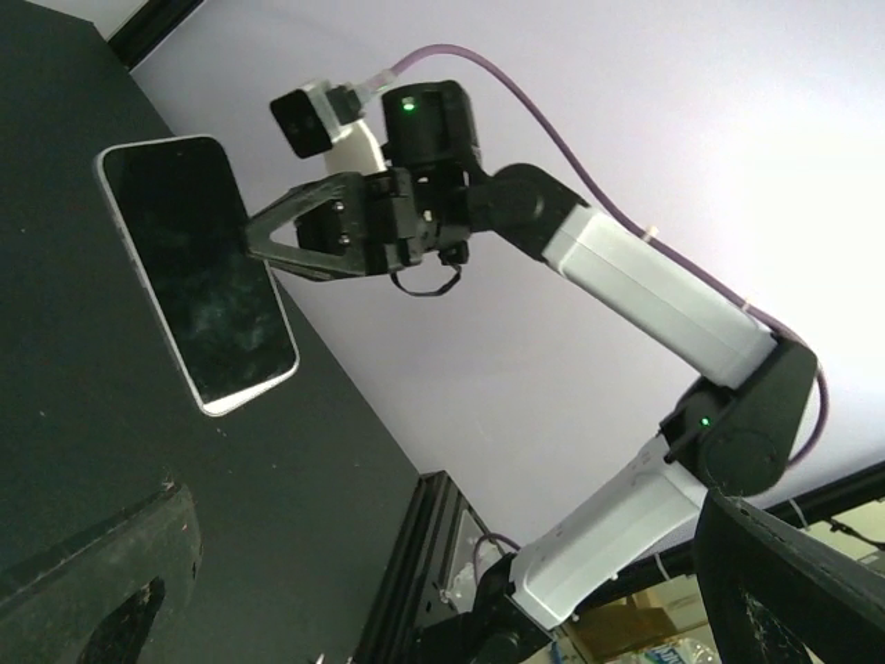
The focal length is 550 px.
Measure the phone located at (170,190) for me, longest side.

14.4 centimetres

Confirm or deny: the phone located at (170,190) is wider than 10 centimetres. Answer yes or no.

no

